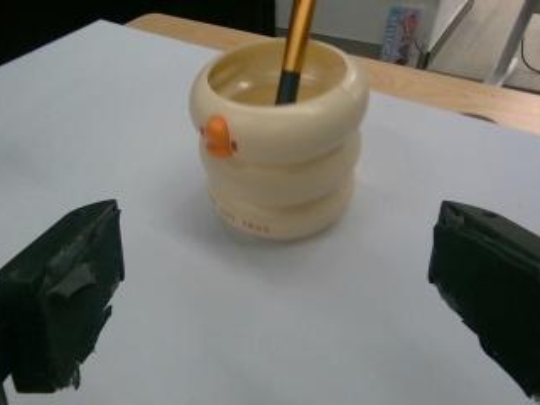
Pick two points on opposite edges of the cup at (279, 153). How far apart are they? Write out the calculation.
Real size ≈ 12.6 cm
Opposite edges: (279, 39), (279, 238)
Size in pixels = 238 - 39 = 199 px
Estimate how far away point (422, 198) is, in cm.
25.8
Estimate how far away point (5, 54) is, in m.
0.990
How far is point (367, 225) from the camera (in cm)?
24.7
